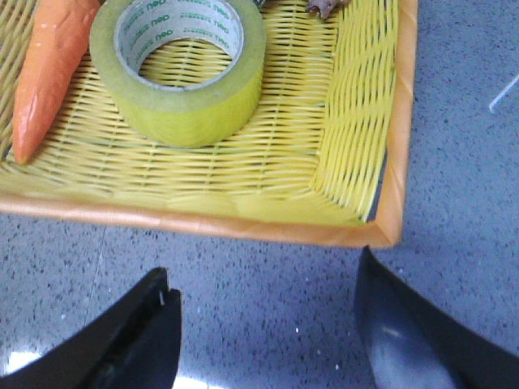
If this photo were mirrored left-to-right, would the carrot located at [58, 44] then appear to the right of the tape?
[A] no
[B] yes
[B]
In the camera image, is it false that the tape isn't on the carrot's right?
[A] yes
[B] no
[A]
